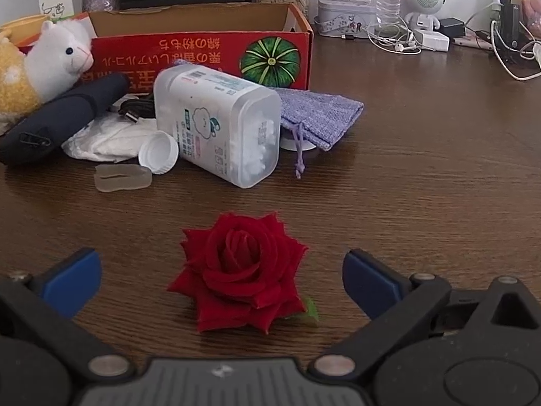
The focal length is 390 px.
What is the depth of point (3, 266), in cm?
19.1
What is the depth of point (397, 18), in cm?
69.5
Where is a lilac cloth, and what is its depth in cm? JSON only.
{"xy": [316, 118], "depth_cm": 27.6}
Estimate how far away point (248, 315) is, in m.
0.150
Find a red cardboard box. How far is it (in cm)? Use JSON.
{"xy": [261, 43], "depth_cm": 35.5}
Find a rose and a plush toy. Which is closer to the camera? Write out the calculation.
Rose: pixel (238, 272), depth ≈ 15.1 cm
Plush toy: pixel (20, 83), depth ≈ 31.5 cm
Compare the depths: 15.1 < 31.5
Closer to the camera: rose
